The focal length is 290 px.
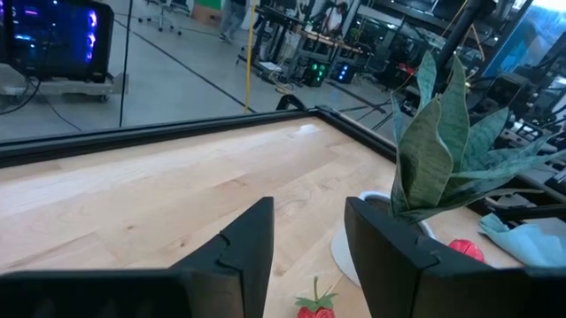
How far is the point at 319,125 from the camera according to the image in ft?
2.46

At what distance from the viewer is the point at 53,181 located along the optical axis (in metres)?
0.29

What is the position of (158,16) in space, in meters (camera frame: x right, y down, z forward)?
(-1.839, -2.100, 4.229)

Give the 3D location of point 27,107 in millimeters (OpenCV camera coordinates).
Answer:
(-1470, -296, 1653)

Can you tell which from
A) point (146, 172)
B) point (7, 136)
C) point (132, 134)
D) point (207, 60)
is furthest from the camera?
point (207, 60)

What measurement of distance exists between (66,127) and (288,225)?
1.79m

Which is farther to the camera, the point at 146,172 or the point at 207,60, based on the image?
the point at 207,60

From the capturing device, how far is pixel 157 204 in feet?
1.02

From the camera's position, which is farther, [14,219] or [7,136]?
[7,136]

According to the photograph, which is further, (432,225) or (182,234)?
(432,225)

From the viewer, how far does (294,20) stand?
3.49m

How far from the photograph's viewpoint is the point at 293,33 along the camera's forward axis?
3614 mm

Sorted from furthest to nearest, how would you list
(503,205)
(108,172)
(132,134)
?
(503,205) > (132,134) > (108,172)

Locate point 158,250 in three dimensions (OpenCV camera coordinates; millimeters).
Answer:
(-114, 84, 263)

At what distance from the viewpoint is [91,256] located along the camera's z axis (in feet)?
0.77

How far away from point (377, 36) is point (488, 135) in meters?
3.83

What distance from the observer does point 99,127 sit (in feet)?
5.68

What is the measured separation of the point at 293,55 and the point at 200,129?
11.126 ft

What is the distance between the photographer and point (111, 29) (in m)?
1.85

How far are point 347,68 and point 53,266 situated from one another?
155.12 inches

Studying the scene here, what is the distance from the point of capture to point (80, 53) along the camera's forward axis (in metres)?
1.77

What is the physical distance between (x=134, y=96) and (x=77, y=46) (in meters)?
0.46

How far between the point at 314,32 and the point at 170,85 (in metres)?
1.94
